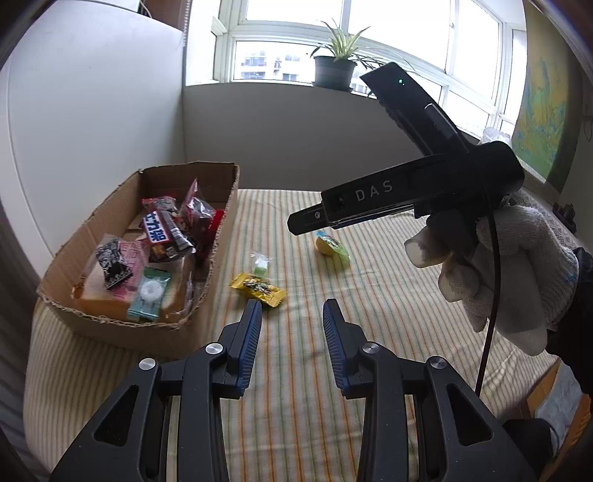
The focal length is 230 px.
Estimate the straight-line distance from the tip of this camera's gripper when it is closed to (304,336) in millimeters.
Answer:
66

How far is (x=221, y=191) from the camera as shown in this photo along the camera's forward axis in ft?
1.054

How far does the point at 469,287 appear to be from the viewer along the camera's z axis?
11.0 cm

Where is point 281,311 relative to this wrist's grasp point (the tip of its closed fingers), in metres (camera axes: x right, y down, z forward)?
(-0.009, 0.024, 0.069)

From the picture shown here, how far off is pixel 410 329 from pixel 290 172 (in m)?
0.695

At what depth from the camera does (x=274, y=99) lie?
612 millimetres

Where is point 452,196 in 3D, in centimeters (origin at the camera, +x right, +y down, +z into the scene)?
(8.3, -2.6, 9.5)

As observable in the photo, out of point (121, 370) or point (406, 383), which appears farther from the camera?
point (121, 370)

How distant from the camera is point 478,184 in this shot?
8.2 centimetres

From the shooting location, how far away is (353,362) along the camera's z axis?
0.233 ft

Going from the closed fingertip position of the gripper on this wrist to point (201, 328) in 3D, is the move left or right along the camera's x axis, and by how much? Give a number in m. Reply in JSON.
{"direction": "left", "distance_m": 0.061}

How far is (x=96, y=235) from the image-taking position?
193mm

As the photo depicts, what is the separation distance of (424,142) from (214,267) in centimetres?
16.4

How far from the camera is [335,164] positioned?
0.777 metres

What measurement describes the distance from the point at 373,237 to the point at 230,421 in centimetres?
27.7

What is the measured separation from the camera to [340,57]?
0.496 m

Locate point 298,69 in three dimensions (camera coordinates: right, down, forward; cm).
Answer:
(3.8, -112.7, 113.9)

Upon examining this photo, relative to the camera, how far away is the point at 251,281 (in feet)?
0.679

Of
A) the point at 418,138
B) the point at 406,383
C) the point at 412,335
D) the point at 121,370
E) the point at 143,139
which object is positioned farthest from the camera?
the point at 143,139

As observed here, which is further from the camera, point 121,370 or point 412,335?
point 412,335

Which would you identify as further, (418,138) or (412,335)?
(412,335)

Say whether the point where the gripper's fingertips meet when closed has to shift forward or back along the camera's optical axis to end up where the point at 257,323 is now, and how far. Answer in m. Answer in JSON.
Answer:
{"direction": "back", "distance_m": 0.023}

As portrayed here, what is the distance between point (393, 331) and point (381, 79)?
0.208 meters

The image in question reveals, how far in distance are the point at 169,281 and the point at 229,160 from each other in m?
0.663

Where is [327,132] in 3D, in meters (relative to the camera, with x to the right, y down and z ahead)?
(0.118, -0.384, 0.701)

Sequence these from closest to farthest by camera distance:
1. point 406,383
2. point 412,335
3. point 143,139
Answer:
point 406,383, point 412,335, point 143,139

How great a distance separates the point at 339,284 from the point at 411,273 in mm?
102
